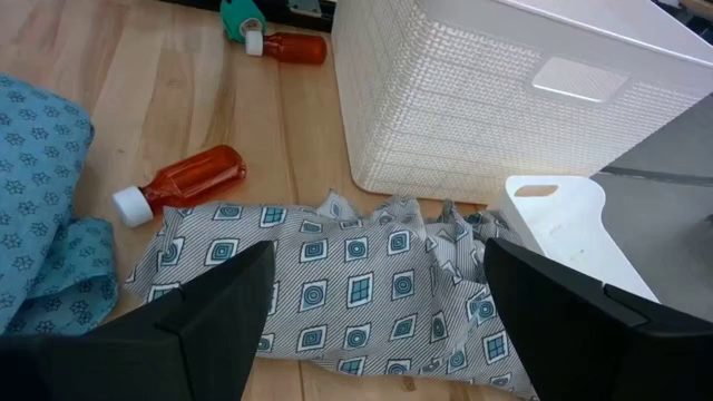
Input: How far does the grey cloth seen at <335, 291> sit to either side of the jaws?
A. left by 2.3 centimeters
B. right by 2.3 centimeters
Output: A. left by 2.3 centimeters
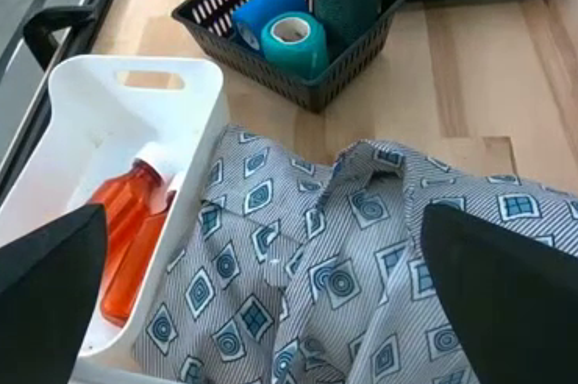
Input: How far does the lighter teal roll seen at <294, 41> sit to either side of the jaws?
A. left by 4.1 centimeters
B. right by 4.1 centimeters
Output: B. right by 4.1 centimeters
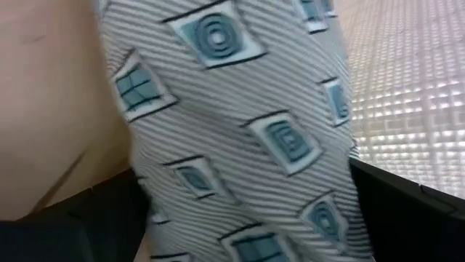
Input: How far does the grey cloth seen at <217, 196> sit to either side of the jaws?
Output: Left by 1.4 centimeters
